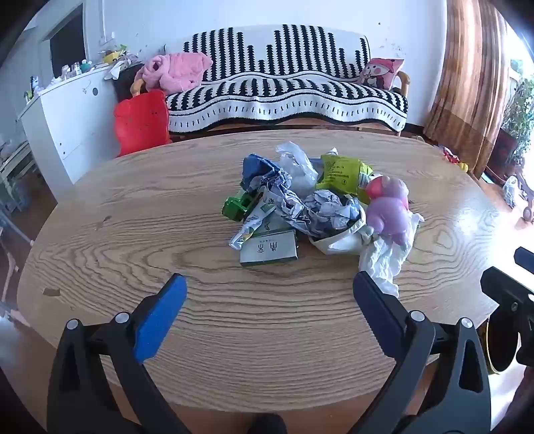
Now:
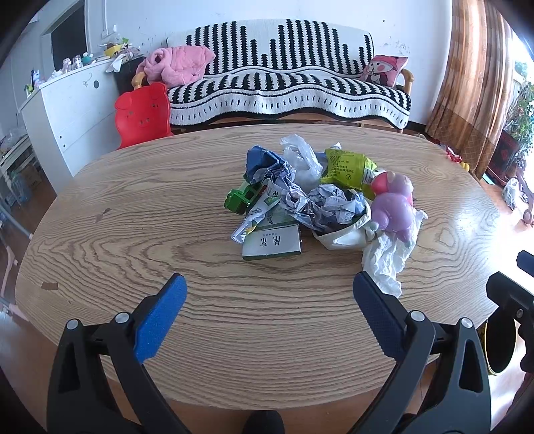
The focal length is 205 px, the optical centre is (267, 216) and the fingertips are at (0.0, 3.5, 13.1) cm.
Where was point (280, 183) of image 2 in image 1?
[275, 191]
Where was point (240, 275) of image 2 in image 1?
[239, 281]
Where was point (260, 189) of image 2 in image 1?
[256, 196]
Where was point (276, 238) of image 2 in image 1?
[273, 244]
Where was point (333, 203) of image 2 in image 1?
[328, 208]
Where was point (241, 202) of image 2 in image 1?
[238, 210]
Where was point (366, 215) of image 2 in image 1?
[361, 220]
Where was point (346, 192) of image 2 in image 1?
[342, 197]
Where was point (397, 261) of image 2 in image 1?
[393, 264]
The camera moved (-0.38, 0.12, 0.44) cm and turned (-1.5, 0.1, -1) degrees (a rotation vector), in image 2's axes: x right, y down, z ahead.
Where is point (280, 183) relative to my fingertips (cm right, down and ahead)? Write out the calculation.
Same point in image 1: (275, 191)
Lens distortion: small
With the camera's turn undone = (275, 191) rotated by (1.5, -0.1, 1) degrees = (275, 186)
Shift in x = 275 - 280 = -5 px, too small to triangulate
Depth ≈ 18.4 cm
Right of the camera = (x - centre x) * depth / focal length = (280 - 267) * 18.4 / 205 = 1.2 cm
Down from the camera = (y - centre y) * depth / focal length = (183 - 216) * 18.4 / 205 = -3.0 cm
Offset = (right, down, depth) - fingertips = (1.2, -3.0, 18.4) - (0.0, 3.5, 13.1) = (1.2, -6.5, 5.3) cm
Would the fingertips close on that exact spot? no
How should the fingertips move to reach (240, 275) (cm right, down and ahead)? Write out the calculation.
Same point in image 1: (239, 281)
Lens distortion: small
With the camera's turn undone = (239, 281) rotated by (1.5, -0.1, 1) degrees = (238, 275)
Shift in x = 238 - 240 = -2 px, too small to triangulate
Depth ≈ 21.1 cm
Right of the camera ≈ -2.8 cm
Down from the camera ≈ 6.3 cm
Offset = (right, down, depth) - fingertips = (-2.8, 6.3, 21.1) - (0.0, 3.5, 13.1) = (-2.8, 2.8, 8.0) cm
Would the fingertips close on that exact spot? no
